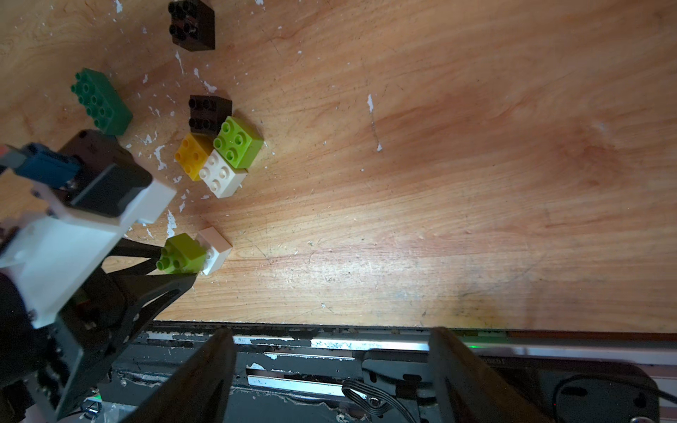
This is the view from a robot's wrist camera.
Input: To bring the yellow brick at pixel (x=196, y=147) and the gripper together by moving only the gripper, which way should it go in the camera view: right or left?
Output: left
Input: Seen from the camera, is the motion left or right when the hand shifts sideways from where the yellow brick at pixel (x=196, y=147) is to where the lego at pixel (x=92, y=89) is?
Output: left
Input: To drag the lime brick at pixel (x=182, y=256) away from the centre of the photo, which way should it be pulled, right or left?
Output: left
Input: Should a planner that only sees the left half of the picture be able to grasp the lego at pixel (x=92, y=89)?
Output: yes
